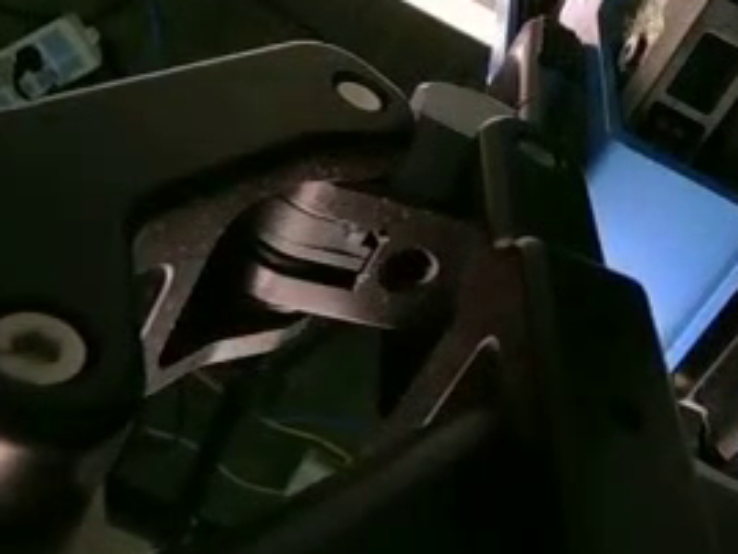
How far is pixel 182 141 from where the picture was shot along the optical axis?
95 millimetres

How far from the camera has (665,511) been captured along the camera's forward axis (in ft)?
0.248

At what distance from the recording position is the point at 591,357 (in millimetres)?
86

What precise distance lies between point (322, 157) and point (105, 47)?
1.391 m

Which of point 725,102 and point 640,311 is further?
point 725,102

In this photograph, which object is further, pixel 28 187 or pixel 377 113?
pixel 377 113

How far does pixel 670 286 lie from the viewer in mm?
131

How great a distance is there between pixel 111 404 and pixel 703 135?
80mm

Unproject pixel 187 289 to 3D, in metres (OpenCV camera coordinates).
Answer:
(-0.016, 0.001, 0.102)

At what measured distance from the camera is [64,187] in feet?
0.281

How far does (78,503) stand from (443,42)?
1.318 m

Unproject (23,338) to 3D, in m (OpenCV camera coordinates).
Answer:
(-0.022, 0.004, 0.074)

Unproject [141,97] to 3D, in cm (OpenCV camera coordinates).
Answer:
(-1.9, -1.6, 9.8)

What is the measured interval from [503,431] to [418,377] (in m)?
0.018

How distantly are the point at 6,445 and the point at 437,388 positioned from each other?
0.040 meters

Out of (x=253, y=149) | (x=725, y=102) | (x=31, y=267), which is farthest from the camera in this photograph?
(x=725, y=102)

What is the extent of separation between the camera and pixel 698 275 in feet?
0.424

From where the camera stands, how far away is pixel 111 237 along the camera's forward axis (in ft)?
0.274

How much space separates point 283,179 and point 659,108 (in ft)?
0.160

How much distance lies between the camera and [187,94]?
101 millimetres

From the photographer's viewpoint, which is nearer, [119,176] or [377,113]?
[119,176]

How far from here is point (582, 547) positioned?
0.230 feet

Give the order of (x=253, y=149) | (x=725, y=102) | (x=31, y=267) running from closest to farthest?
(x=31, y=267), (x=253, y=149), (x=725, y=102)
